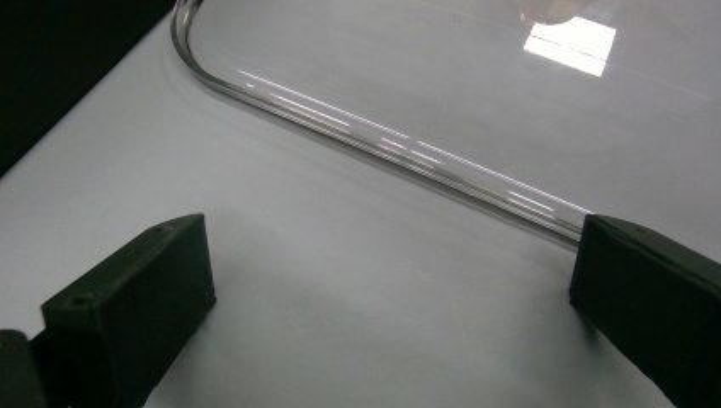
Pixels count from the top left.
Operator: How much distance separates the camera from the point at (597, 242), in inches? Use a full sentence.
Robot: The point at (597, 242) lies at roughly 3.6 in from the camera.
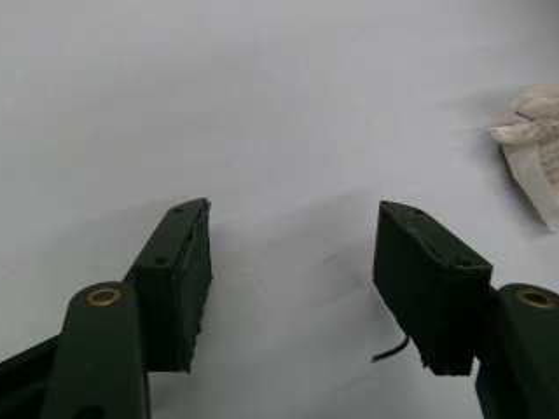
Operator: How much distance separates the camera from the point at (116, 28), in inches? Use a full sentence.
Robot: The point at (116, 28) lies at roughly 5.3 in from the camera.
